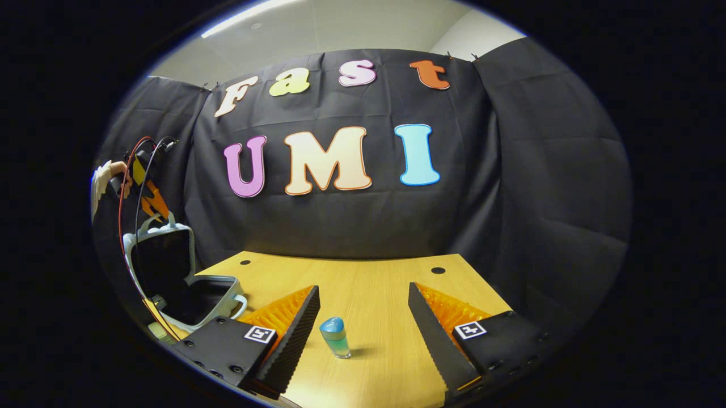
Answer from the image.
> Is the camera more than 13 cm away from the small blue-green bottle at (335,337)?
Yes
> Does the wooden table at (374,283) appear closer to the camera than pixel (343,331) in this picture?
No
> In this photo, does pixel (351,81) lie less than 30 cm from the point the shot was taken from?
No
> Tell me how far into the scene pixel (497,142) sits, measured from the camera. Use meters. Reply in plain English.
From the lens, pixel (497,142) is about 0.643 m away.
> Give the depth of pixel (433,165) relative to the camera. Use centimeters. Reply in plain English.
The depth of pixel (433,165) is 68.4 cm.
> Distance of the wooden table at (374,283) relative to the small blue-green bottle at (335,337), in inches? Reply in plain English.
Going straight from the small blue-green bottle at (335,337) to the wooden table at (374,283) covers 13.9 in.
